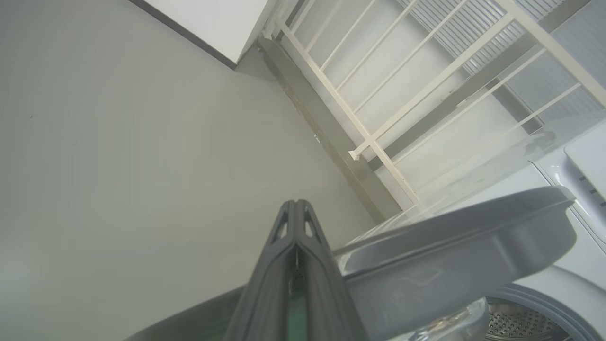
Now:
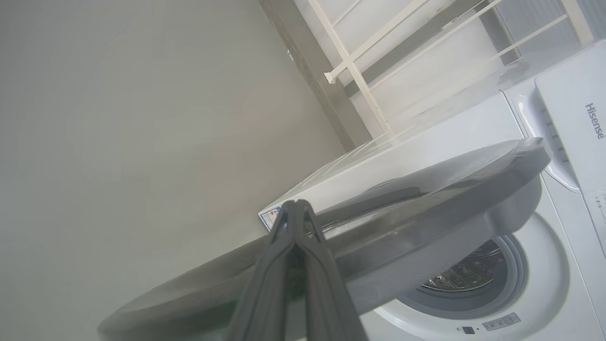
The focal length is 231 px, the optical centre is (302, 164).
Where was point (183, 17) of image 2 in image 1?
[225, 112]
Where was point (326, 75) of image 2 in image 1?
[351, 152]
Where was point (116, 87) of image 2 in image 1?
[164, 171]
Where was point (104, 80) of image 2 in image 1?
[155, 166]
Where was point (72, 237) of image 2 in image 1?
[99, 319]
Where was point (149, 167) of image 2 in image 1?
[182, 246]
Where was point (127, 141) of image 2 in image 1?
[166, 221]
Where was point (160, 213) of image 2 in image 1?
[187, 297]
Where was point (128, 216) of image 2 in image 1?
[155, 298]
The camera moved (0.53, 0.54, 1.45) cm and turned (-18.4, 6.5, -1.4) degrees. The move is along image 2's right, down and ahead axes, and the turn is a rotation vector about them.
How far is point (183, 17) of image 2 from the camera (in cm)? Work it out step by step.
Same point in image 1: (225, 112)
Lens distortion: small
Without the rotation = (225, 112) rotated by (18.4, -6.5, 1.4) degrees = (183, 17)
Shift in x = 183 - 183 = 0 px, too small to triangulate
Depth ~ 82.0 cm
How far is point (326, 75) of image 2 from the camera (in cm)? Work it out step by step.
Same point in image 1: (351, 152)
Lens distortion: small
Without the rotation = (351, 152) rotated by (18.4, -6.5, 1.4) degrees = (328, 75)
Shift in x = 328 - 326 = 2 px, too small to triangulate
Depth ~ 104.2 cm
